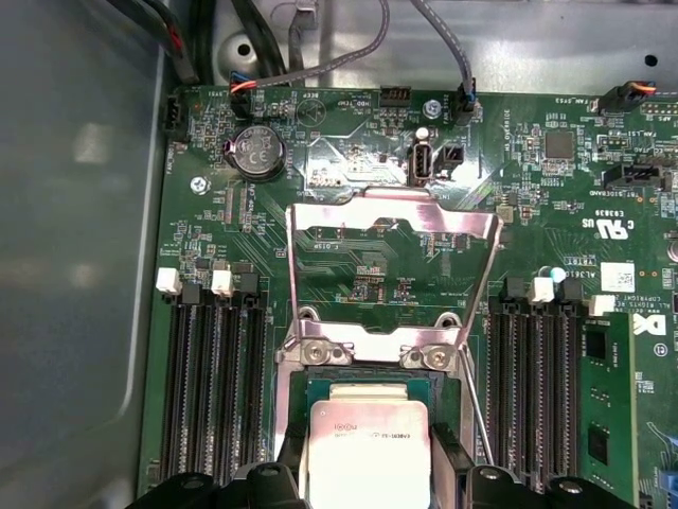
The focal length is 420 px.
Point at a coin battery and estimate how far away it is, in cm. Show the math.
Pixel: (256, 152)
Endpoints: (238, 133), (278, 174)
Span in pixels = sqrt((278 - 238)^2 + (174 - 133)^2) = 57 px
True span: about 2.3 cm
Distance from the camera = focal length * true span / span in pixels = 420 * 2.3 / 57 = 16.9 cm
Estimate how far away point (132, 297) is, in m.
0.161
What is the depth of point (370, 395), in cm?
14.7
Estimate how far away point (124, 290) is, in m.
0.155
